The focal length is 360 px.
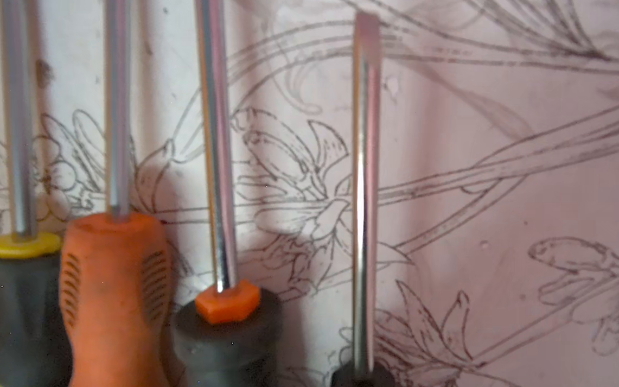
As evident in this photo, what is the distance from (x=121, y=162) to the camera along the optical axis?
95mm

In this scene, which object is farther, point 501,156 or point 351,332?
point 351,332

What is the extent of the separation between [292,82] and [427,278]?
0.178 feet

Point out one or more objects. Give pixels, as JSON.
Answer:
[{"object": "screwdriver", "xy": [365, 200]}]

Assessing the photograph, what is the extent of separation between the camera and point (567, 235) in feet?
0.248

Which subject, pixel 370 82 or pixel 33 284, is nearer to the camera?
pixel 370 82

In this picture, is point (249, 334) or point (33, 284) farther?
point (33, 284)

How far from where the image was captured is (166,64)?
0.094m

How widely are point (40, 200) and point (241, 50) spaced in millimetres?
72

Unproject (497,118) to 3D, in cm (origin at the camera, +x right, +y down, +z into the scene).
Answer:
(4.1, -1.5, 7.5)

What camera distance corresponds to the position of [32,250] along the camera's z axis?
0.103 m

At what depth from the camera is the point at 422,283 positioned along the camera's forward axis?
0.088 m

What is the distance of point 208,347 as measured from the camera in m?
0.080

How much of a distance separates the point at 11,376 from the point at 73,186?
4.8 centimetres

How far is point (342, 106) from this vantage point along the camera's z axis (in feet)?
0.275

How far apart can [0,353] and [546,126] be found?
0.469 ft

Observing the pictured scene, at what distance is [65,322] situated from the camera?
94 millimetres

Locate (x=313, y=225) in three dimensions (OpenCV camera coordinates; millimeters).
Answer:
(2, 8, 92)
